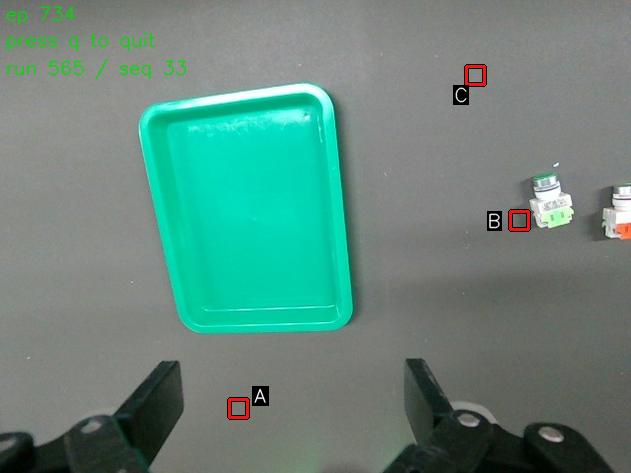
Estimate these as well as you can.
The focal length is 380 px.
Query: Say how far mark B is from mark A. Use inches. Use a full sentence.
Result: Between mark B and mark A, the distance is 20.6 in.
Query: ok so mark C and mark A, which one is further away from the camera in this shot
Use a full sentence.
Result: When mark C and mark A are compared by camera distance, the farther is mark A.
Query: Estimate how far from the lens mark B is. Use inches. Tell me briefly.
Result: Mark B is at a depth of 19.4 in.
